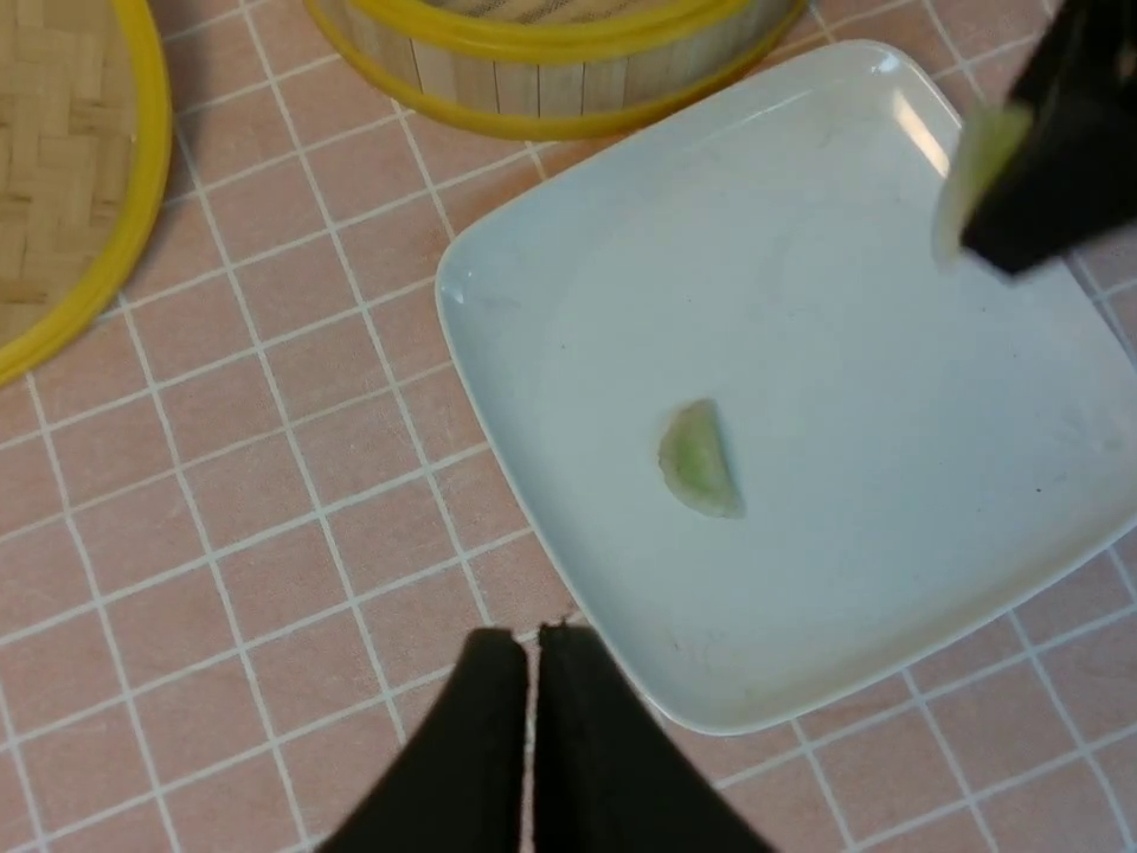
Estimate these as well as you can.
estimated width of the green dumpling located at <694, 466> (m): 0.025
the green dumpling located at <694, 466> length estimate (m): 0.044
